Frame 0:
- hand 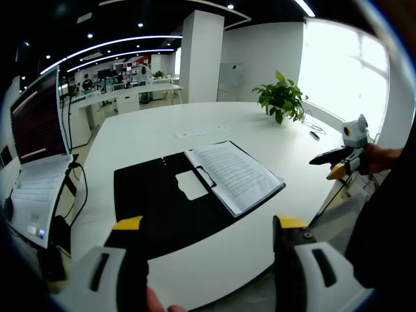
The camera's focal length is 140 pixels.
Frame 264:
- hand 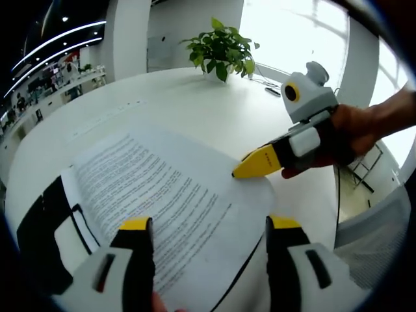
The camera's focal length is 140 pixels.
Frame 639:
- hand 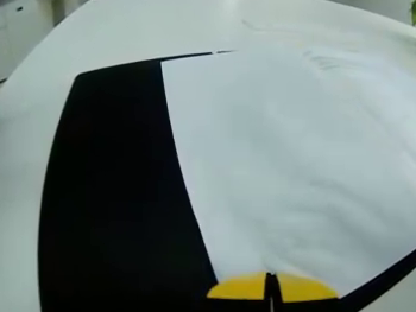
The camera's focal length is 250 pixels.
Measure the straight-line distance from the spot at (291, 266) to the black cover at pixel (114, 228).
My estimate is 10.5 cm.
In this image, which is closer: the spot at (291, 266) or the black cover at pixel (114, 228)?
The spot at (291, 266) is closer.
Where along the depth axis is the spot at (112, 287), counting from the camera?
Estimated at 11.6 cm.
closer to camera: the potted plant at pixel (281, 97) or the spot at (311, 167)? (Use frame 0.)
Pretty sure it's the spot at (311, 167).
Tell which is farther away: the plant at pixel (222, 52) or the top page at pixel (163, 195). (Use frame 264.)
It would be the plant.
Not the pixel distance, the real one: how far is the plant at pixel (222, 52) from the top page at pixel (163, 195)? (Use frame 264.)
66.7 cm or so.
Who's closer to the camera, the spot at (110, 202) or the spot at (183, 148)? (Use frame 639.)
The spot at (110, 202) is closer.
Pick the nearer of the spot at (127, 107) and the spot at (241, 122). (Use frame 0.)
The spot at (241, 122) is closer.
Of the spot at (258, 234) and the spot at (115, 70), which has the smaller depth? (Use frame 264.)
The spot at (258, 234), it seems.
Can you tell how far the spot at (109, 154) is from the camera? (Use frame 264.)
Close to 19.3 cm.
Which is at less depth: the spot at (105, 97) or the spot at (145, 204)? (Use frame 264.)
The spot at (145, 204), I think.
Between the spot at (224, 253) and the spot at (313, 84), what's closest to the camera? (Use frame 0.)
Should be the spot at (224, 253).
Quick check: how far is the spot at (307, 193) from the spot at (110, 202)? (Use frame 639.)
I'd say 13.0 cm.
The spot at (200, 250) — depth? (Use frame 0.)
Maybe 23.1 cm.
